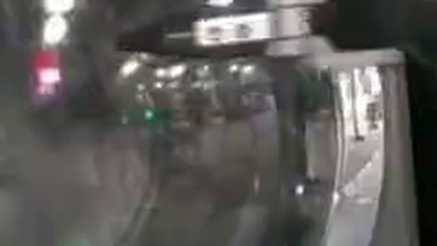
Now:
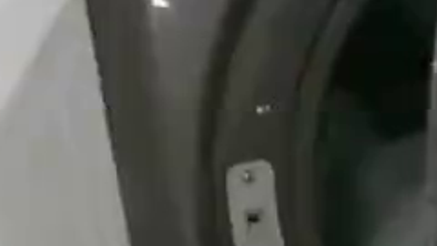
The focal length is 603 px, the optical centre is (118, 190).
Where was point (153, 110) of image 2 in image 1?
out of view
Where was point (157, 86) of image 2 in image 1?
out of view
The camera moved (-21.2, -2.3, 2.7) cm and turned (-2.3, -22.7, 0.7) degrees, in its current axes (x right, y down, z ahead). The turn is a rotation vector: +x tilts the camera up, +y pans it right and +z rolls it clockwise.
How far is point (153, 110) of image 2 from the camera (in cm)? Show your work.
In image 1: out of view, so can't triangulate
Depth ≈ 54.6 cm
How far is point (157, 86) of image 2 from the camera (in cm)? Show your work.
In image 1: out of view, so can't triangulate
Depth ≈ 53.7 cm
